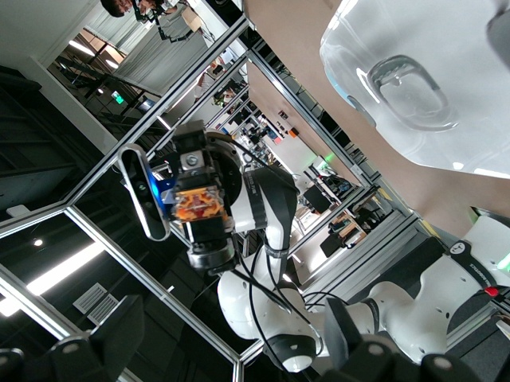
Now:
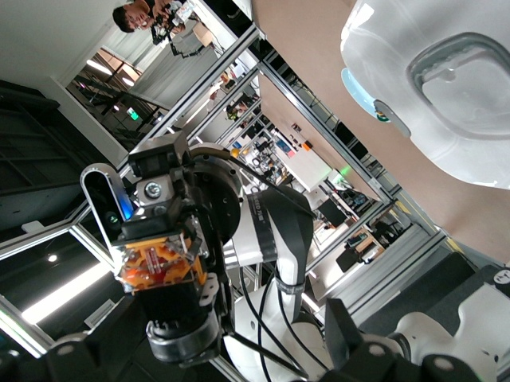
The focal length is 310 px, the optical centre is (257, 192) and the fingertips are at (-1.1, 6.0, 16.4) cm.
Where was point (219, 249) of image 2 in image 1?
[229, 207]
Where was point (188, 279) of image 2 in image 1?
[218, 215]
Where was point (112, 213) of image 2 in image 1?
[141, 182]
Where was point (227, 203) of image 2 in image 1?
[232, 175]
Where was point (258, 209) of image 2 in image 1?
[252, 184]
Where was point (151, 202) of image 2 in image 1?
[192, 167]
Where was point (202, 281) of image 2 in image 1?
[225, 219]
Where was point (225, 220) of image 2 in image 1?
[230, 188]
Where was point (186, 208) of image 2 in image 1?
[212, 173]
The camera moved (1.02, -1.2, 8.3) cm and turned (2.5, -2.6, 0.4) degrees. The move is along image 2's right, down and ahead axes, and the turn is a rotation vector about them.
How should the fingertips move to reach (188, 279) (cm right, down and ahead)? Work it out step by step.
In image 1: (218, 215)
Lens distortion: small
With the camera's turn undone = (218, 215) rotated by (-2.5, 2.6, -0.4) degrees = (232, 229)
Shift in y = 229 − 279 = -50 px
Pixels from centre = 229 − 192 = 37 px
Depth = (focal length × move down − pixels from centre × move ahead) / shift = (310 × (-1.2) − 37 × 8.3) / (-50) = (-372 − 307.1) / (-50) = -679.1 / (-50) = 13.6 cm
Right of the camera = (x − centre x) × depth / focal length = (188 − 257) × 13.6 / 310 = -3.0 cm
Down from the camera = (y − centre y) × depth / focal length = (279 − 192) × 13.6 / 310 = 3.8 cm
From the fingertips = (right, down, depth) − fingertips = (-3.0, 3.8, 13.6) − (-1.1, 6.0, 16.4) = (-1.9, -2.2, -2.8) cm
Between the fingers? no
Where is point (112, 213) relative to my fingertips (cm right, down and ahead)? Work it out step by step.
In image 1: (141, 182)
Lens distortion: small
With the camera's turn undone = (141, 182) rotated by (-2.5, 2.6, -0.4) degrees = (157, 196)
Shift in x = 157 − 112 = 45 px
Pixels from centre = 157 − 257 = -100 px
Depth = (focal length × move right − pixels from centre × move ahead) / shift = (310 × 1.02 − (-100) × 8.3) / 45 = (316.2 − (-830)) / 45 = 1146.2 / 45 = 25.5 cm
Right of the camera = (x − centre x) × depth / focal length = (112 − 257) × 25.5 / 310 = -11.9 cm
Down from the camera = (y − centre y) × depth / focal length = (213 − 192) × 25.5 / 310 = 1.7 cm
From the fingertips = (right, down, depth) − fingertips = (-11.9, 1.7, 25.5) − (-1.1, 6.0, 16.4) = (-10.8, -4.3, 9.1) cm
Between the fingers? no
